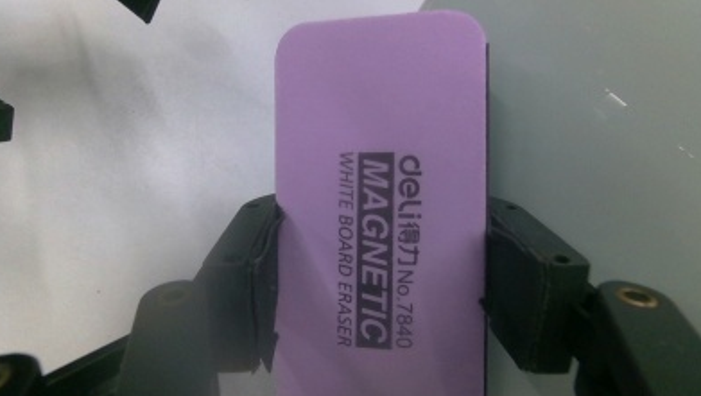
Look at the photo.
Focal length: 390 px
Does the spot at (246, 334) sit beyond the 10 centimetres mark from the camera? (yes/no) No
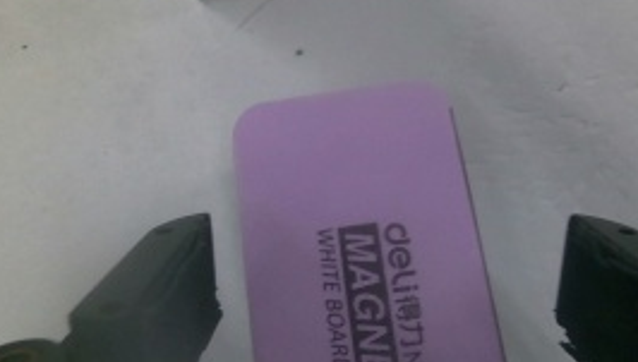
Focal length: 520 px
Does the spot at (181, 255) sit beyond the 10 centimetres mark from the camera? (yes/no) No
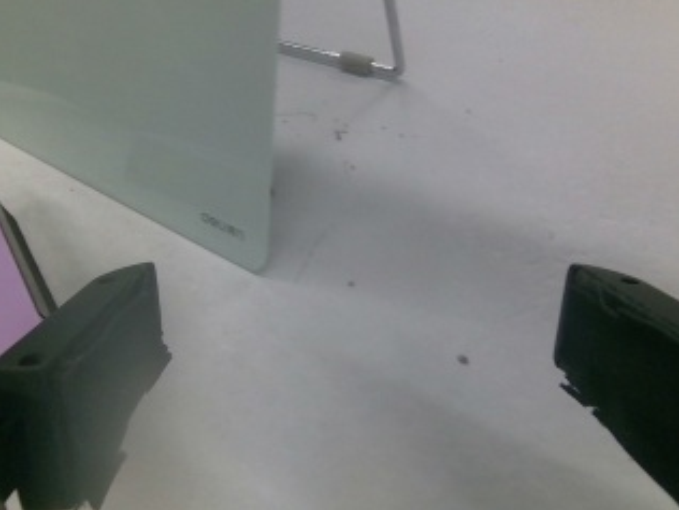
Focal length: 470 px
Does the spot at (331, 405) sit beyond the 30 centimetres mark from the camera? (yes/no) No
